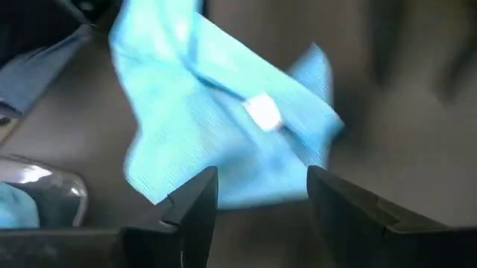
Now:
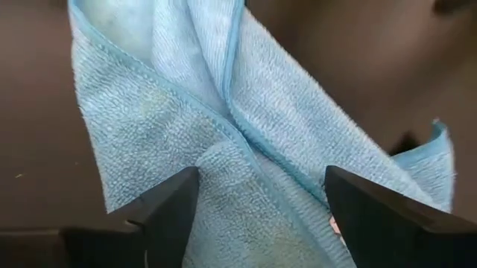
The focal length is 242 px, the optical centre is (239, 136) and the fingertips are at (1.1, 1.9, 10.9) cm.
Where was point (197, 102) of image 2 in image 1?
[174, 70]
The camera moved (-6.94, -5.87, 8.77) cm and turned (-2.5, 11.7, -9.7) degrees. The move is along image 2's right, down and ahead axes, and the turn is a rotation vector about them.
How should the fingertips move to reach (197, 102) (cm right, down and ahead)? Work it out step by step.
Same point in image 1: (174, 70)
Lens distortion: small
Without the rotation = (174, 70) rotated by (2.5, -11.7, 9.7) degrees = (131, 38)
Parallax in x = 131 - 197 = -66 px
Pixels from centre = 131 - 239 = -108 px
Depth = (focal length · move right - pixels from centre · move ahead) / parallax = (242 · (-6.94) - (-108) · 8.77) / (-66) = (-1679.48 - (-947.16)) / (-66) = -732.32 / (-66) = 11.1 cm
Right of the camera = (x - centre x) · depth / focal length = (197 - 239) · 11.1 / 242 = -1.9 cm
Down from the camera = (y - centre y) · depth / focal length = (102 - 136) · 11.1 / 242 = -1.6 cm
From the fingertips = (right, down, depth) - fingertips = (-1.9, -1.6, 11.1) - (1.1, 1.9, 10.9) = (-3.0, -3.5, 0.2) cm
Between the fingers? no
